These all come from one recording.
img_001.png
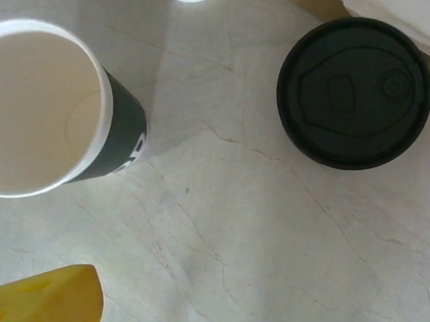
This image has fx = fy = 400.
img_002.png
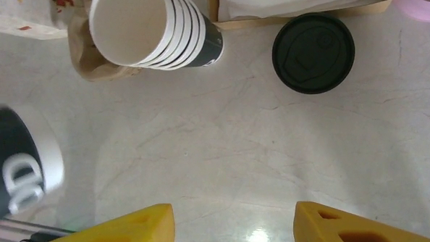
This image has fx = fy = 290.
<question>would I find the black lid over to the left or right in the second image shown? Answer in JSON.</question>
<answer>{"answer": "right"}</answer>
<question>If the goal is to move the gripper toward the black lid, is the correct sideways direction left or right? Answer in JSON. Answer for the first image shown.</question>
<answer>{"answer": "right"}</answer>
